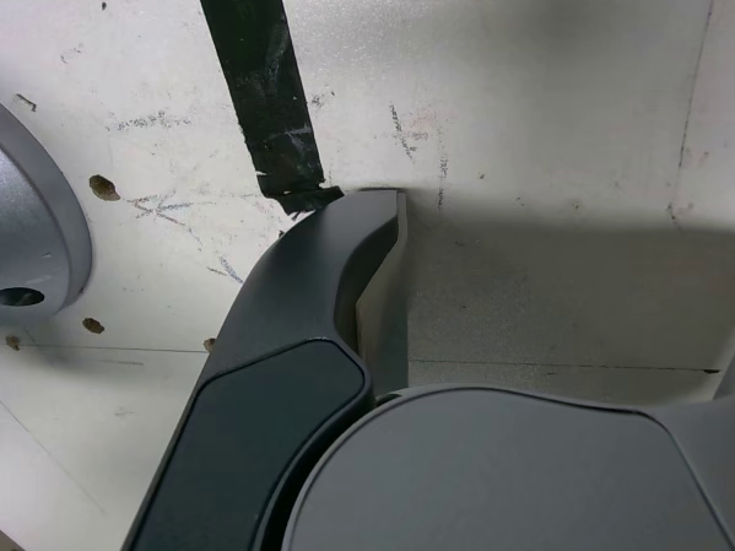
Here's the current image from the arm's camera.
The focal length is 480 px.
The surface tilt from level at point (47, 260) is 22 deg.
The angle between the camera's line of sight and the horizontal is 50 deg.
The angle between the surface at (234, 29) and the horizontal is 1 deg.
